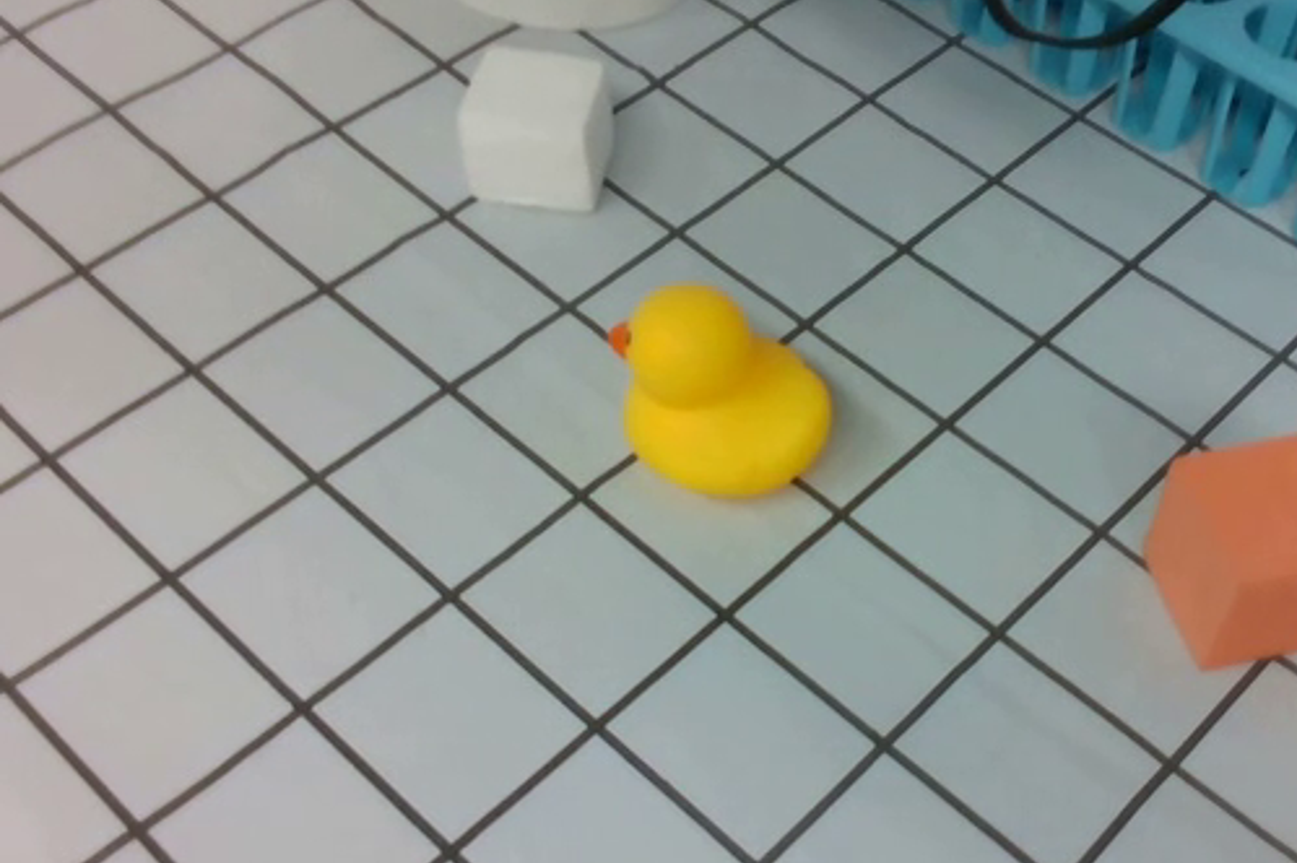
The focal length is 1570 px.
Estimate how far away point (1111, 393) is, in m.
0.406
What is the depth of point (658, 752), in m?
0.338
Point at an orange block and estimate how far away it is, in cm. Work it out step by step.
Location: (1261, 544)
Edge pixels: (1245, 446), (1286, 650)
Size in pixels = sqrt((1286 - 1245)^2 + (650 - 446)^2) = 208 px
Physical size: about 4.8 cm
Depth = focal length * physical size / size in pixels = 1570 * 4.8 / 208 = 36.2 cm
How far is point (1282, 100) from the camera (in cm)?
41.4
